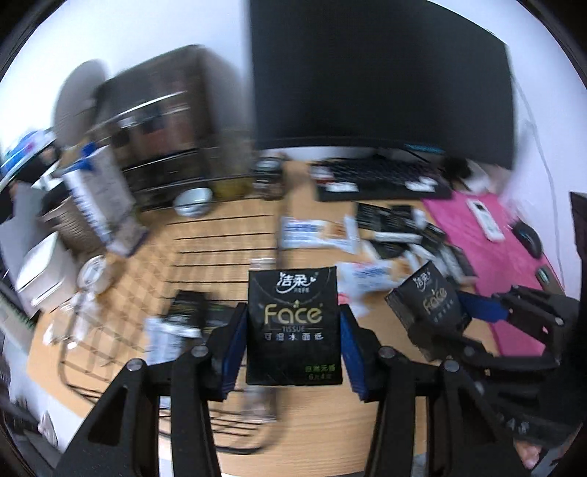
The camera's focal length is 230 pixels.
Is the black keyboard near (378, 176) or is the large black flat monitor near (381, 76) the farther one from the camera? the black keyboard
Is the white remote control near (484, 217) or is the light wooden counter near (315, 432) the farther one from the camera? the white remote control
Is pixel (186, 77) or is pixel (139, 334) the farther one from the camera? pixel (186, 77)
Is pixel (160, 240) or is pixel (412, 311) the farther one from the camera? pixel (160, 240)
